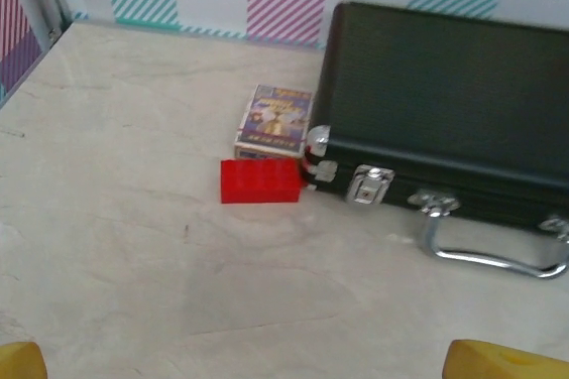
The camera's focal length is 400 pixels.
Width of the small red block please. -> ~3.8 cm
Which one is closer to the lens, the metal handle or the little printed box, in this image? -> the metal handle
Length of the small red block (longest side)? -> ~6.6 cm
